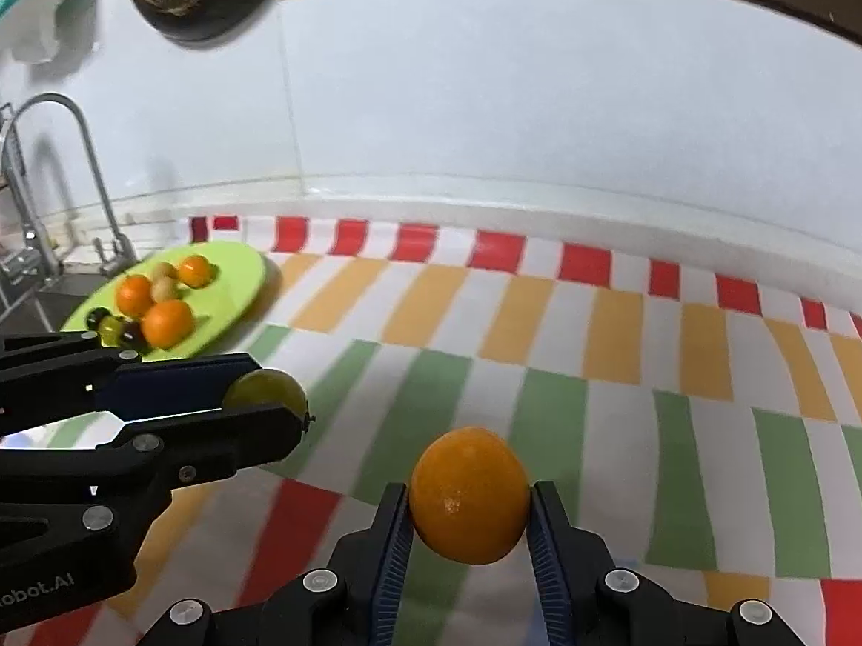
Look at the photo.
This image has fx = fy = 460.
deeper of the striped cloth @ (715, 423) and the green fruit @ (267, 386) ... the striped cloth
nearer of the tap @ (122, 249) and the dimpled orange @ (468, 486) ... the dimpled orange
direct distance the green fruit @ (267, 386)–the dimpled orange @ (468, 486) ... 3 inches
